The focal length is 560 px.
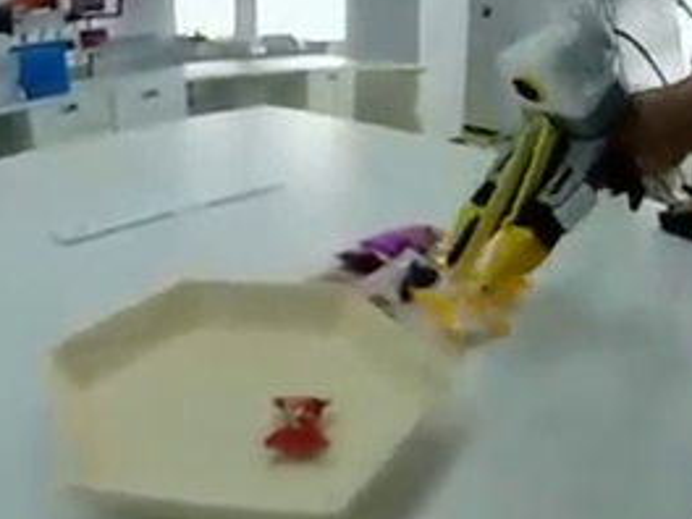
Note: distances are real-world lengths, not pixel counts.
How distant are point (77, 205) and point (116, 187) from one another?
0.258ft

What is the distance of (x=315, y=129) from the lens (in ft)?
3.661

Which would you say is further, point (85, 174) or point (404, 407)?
point (85, 174)

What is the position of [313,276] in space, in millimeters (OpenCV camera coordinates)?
(-27, 14, 467)

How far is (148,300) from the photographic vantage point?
345 mm

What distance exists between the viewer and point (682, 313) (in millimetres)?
441

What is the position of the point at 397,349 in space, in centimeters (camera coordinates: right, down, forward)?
(3.1, 5.3, 32.4)

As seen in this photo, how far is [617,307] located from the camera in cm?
44.2

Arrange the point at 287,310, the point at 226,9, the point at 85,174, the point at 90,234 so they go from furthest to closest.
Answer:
the point at 226,9 > the point at 85,174 > the point at 90,234 > the point at 287,310

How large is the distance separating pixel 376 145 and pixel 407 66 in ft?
10.365

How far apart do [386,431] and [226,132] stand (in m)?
0.905

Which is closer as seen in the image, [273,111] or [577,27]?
[577,27]

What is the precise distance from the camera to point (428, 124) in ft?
14.683

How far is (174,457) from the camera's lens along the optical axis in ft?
0.836

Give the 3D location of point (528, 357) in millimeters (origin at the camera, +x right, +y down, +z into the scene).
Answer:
(127, 65, 365)

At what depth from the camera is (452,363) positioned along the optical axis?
1.168ft

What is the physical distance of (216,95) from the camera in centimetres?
313.1

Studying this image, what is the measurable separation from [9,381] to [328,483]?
22.3 cm

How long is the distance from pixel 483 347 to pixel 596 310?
0.131 meters

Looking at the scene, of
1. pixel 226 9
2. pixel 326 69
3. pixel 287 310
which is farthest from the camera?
pixel 226 9

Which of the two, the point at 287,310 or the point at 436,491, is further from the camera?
the point at 287,310

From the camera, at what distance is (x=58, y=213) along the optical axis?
61.7 centimetres

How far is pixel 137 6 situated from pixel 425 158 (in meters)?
6.035
